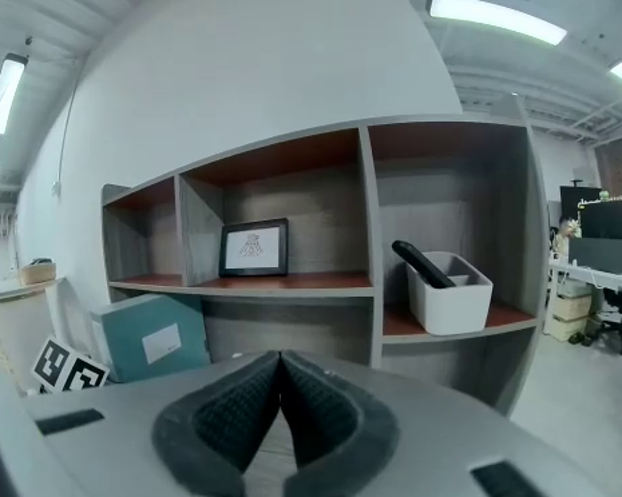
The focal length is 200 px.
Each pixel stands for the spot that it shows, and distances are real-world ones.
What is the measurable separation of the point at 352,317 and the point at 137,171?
29.69 inches

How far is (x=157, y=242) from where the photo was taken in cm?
46.5

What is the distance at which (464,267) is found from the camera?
28.7 centimetres

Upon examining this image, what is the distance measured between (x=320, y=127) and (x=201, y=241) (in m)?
0.28

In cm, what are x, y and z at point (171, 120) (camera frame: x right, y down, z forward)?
(-39.6, -38.6, 45.2)

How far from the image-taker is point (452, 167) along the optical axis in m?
0.33

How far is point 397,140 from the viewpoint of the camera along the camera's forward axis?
0.27 metres

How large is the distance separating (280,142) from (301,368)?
0.27 m

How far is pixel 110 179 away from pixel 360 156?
874 mm

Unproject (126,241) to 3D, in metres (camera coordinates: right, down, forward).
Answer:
(-0.500, -0.024, 0.415)

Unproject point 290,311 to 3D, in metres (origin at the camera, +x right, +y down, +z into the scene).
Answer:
(-0.039, 0.130, 0.399)

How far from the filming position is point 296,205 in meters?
0.39

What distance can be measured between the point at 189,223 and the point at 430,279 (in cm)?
37.9

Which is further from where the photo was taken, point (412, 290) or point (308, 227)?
point (308, 227)

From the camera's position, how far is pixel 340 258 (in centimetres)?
38.0

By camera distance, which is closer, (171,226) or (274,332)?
(274,332)

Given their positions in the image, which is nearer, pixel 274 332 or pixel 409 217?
pixel 409 217

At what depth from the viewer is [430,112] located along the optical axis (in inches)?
13.45

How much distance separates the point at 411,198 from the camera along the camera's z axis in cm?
34.7

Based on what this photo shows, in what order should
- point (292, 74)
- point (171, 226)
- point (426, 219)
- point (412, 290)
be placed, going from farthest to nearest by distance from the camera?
1. point (171, 226)
2. point (292, 74)
3. point (426, 219)
4. point (412, 290)

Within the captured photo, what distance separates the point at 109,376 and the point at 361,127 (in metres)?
0.56

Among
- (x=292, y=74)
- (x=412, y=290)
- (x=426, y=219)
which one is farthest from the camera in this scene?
(x=292, y=74)

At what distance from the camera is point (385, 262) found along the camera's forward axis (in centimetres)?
36.2
